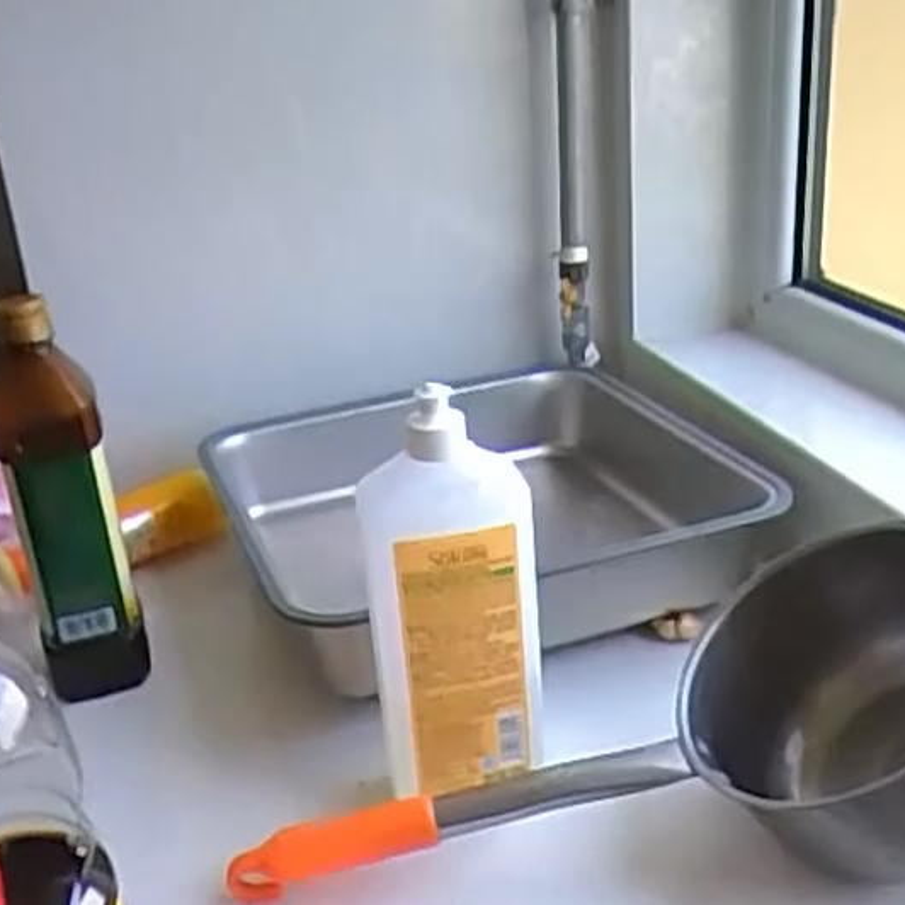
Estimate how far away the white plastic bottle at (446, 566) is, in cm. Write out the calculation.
Endpoints: (431, 383), (478, 785)
Actual span: about 21.7 cm
Span in pixels = sqrt((478 - 431)^2 + (785 - 383)^2) = 405 px
Focal length: about 1150 px
Depth = focal length * actual span / span in pixels = 1150 * 21.7 / 405 = 61.6 cm
